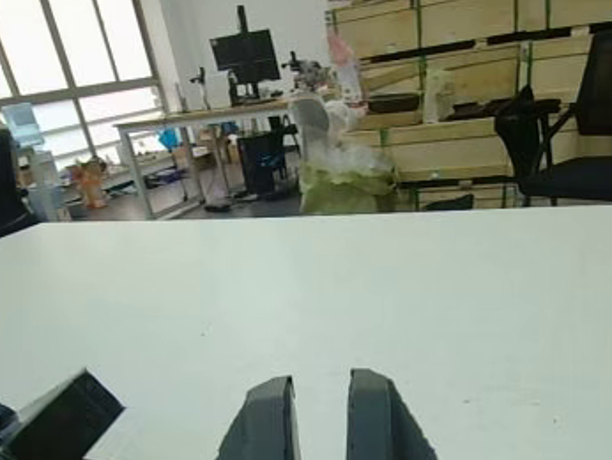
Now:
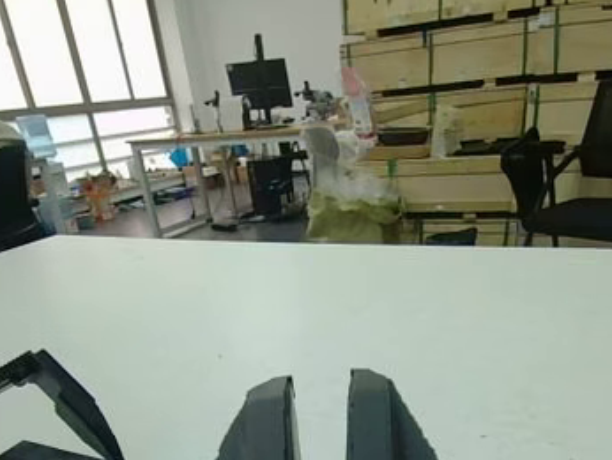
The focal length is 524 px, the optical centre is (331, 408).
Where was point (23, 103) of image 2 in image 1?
[8, 92]
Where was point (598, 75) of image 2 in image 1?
[592, 28]
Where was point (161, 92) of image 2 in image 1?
[147, 72]
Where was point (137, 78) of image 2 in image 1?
[121, 59]
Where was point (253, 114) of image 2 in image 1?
[240, 89]
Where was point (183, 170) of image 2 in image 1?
[172, 152]
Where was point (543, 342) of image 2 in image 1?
[531, 304]
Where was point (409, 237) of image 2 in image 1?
[405, 208]
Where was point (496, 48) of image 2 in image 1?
[485, 6]
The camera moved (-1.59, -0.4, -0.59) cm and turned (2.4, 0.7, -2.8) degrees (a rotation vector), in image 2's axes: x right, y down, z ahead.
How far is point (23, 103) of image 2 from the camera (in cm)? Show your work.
Match in image 1: (8, 92)
Lens distortion: small
With the camera's turn undone = (8, 92) rotated by (-2.4, -0.7, 2.8) degrees = (22, 104)
Parallax in x = 22 − 23 = -1 px, too small to triangulate
Estimated depth ≈ 376.9 cm
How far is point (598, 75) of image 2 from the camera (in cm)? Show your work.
Match in image 1: (592, 28)
Lens distortion: small
With the camera's turn undone = (592, 28) rotated by (-2.4, -0.7, 2.8) degrees = (594, 75)
Parallax in x = 594 − 598 = -4 px, too small to triangulate
Estimated depth ≈ 223.7 cm
